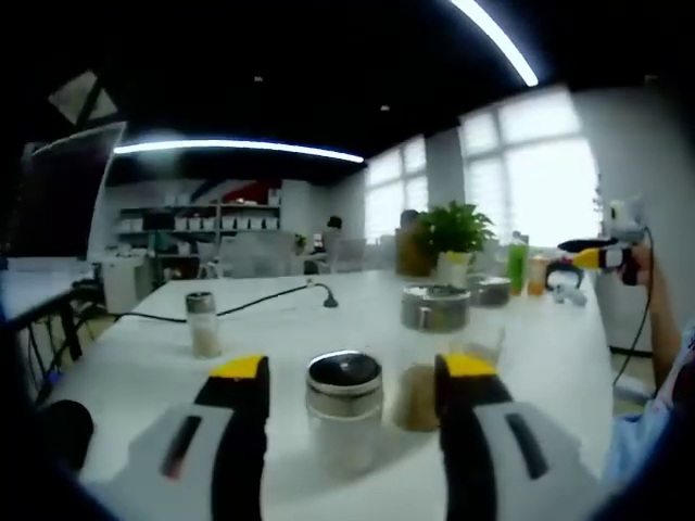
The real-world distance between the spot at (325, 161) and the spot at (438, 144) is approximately 2.9 m.
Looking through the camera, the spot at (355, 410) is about 0.1 m away.
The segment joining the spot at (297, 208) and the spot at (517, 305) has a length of 5.3 m.
